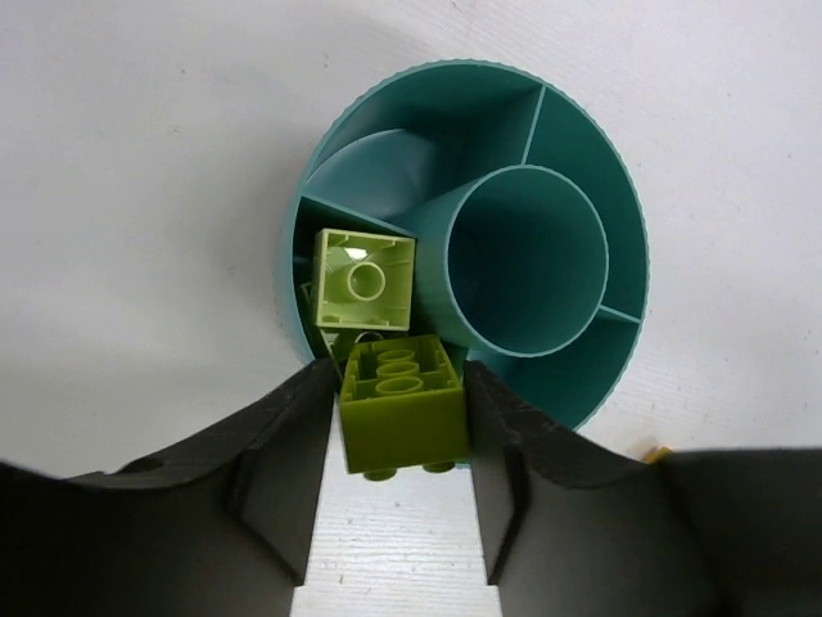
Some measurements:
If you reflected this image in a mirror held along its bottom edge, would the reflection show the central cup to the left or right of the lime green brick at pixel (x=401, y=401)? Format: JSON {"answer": "right"}
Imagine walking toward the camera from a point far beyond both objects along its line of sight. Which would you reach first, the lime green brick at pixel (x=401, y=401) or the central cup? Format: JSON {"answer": "the central cup"}
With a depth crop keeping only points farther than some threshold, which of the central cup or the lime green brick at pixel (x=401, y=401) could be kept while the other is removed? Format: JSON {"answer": "the central cup"}
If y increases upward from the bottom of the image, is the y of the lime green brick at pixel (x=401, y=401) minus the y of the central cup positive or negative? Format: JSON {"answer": "negative"}
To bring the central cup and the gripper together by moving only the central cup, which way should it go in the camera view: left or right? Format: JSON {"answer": "left"}
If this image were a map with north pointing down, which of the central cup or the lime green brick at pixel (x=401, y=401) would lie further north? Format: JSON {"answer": "the lime green brick"}
